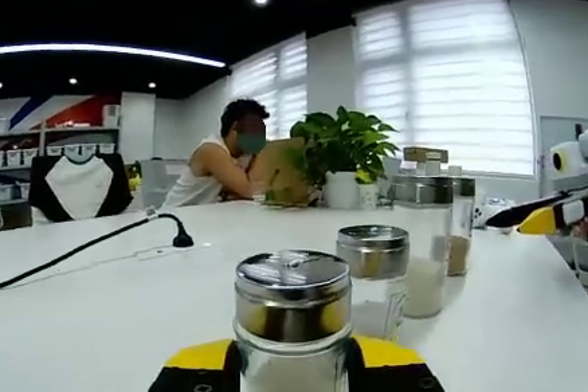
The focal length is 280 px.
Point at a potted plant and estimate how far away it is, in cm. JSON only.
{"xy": [348, 142], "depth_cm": 89.2}
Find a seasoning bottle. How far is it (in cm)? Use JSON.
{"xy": [375, 250], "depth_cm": 14.4}
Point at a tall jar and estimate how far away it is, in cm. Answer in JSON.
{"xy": [291, 321], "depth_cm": 8.8}
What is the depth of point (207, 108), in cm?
446.3
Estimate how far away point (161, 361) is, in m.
0.161
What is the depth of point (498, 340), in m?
0.165
